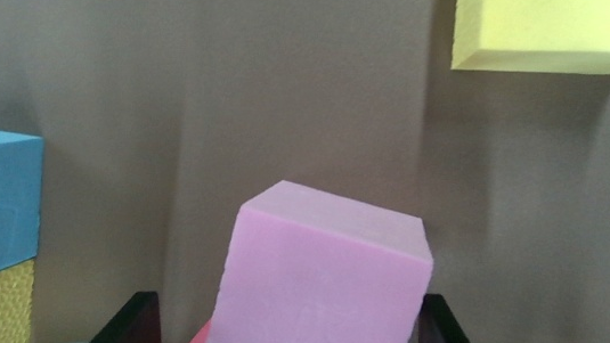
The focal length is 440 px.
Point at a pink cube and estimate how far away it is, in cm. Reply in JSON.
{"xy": [315, 311], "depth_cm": 13.2}
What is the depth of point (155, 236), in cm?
20.7
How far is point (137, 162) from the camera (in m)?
0.205
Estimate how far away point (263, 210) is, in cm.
13.5
